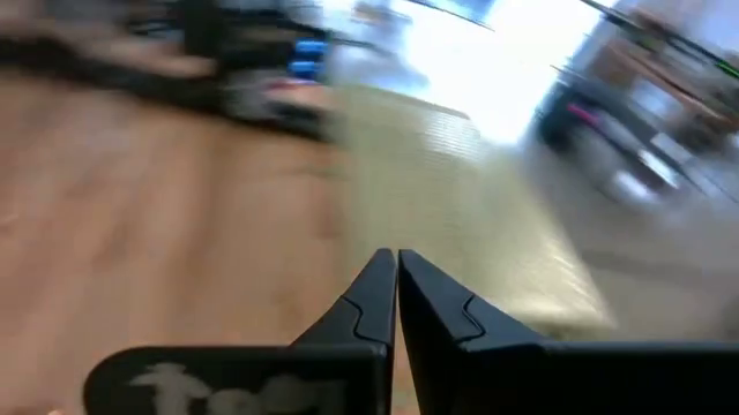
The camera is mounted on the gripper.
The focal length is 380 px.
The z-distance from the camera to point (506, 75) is 350 cm.
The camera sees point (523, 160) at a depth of 286 cm.
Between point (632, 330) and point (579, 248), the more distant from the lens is point (579, 248).
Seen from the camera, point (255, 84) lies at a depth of 57 cm.
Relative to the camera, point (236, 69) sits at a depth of 54 cm.
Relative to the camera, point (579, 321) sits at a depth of 31 cm.
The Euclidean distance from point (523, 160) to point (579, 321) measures 277 cm.
